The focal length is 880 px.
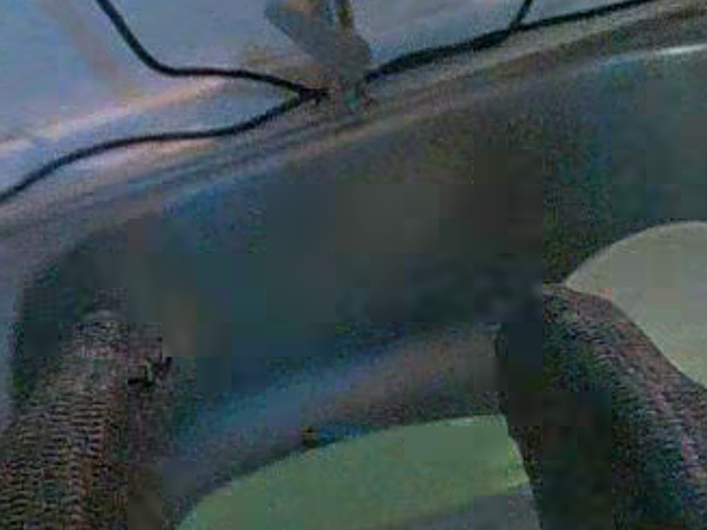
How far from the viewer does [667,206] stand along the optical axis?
0.582 metres

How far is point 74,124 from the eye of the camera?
1.821ft

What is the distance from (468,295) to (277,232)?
137mm

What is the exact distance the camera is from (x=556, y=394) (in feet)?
0.298

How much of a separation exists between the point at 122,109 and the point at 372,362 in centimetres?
23.1

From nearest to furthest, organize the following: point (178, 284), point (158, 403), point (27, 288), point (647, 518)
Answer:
point (647, 518), point (158, 403), point (27, 288), point (178, 284)

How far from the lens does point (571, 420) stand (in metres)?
0.087

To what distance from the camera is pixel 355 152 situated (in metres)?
0.533

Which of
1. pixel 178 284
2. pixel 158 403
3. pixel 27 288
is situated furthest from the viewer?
pixel 178 284

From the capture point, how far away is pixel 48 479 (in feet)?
0.226

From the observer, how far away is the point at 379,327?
56.3 cm

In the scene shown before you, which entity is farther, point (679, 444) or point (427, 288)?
point (427, 288)

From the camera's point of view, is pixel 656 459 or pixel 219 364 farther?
pixel 219 364

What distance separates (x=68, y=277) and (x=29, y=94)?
158 millimetres

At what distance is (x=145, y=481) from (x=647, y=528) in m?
0.045

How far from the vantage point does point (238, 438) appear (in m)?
0.517

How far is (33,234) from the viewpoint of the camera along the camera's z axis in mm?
474

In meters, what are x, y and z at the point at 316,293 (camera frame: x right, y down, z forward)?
(-0.023, 0.019, 0.541)

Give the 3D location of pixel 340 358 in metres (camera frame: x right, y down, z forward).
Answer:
(-0.009, 0.060, 0.556)

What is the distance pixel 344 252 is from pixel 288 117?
103mm

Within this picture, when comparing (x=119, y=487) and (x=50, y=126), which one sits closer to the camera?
(x=119, y=487)

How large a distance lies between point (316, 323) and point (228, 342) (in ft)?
0.191

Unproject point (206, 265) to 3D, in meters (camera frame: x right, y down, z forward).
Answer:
(-0.087, 0.001, 0.510)
